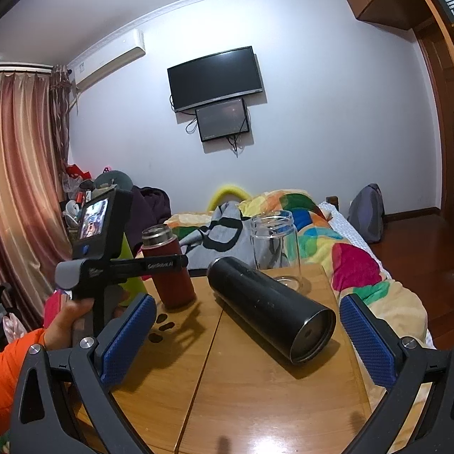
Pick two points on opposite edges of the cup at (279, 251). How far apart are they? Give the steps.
Physical size ~ 6.4 cm
Edge pixels: (253, 254), (298, 249)
Size in the image = sqrt((298 - 253)**2 + (254 - 249)**2) = 45 px
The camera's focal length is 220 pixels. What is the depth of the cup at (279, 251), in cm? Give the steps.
Depth = focal length * physical size / size in the image = 220 * 6.4 / 45 = 31.3 cm
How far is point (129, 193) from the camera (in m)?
0.224
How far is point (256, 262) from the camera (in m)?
0.315
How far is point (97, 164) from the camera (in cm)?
180.6
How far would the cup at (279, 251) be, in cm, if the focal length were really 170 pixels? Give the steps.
Depth = focal length * physical size / size in the image = 170 * 6.4 / 45 = 24.2 cm
